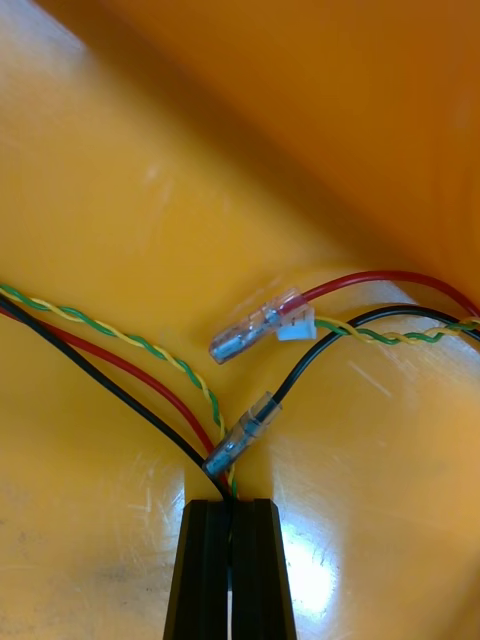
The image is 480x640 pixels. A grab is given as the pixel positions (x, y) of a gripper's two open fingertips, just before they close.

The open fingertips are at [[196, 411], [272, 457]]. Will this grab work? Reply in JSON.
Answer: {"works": true}

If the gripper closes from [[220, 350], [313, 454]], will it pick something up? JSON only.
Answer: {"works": false, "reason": "blocked"}

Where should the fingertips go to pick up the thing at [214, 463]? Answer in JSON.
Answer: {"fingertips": [[187, 399], [287, 459]]}

